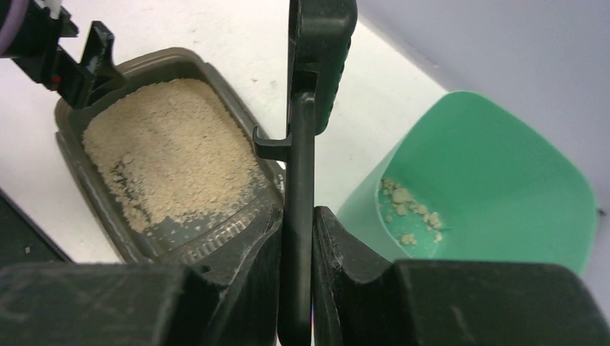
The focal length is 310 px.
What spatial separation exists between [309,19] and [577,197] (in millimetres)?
367

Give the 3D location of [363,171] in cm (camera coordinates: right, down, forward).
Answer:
(11.2, -0.3, 57.4)

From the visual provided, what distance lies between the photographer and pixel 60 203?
47.8 cm

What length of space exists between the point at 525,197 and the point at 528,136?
0.275ft

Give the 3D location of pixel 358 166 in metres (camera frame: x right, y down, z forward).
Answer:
(0.103, -0.012, 0.576)

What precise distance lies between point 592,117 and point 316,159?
0.471 meters

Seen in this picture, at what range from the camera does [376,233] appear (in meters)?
0.299

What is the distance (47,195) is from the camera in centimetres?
47.9

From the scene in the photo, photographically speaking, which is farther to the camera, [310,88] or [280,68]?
[280,68]

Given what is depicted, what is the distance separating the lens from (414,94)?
0.651 meters

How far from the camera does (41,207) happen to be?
47.3cm

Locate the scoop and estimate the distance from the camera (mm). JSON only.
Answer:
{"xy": [311, 65], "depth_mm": 143}

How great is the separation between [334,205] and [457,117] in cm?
24.3

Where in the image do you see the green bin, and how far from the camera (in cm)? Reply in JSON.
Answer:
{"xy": [496, 180], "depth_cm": 42.9}

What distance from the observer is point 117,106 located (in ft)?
1.674

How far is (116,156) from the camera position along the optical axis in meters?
0.505

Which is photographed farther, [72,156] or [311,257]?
[72,156]

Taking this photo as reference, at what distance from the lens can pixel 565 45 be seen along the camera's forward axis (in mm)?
477

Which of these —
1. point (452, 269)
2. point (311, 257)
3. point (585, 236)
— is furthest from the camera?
point (585, 236)
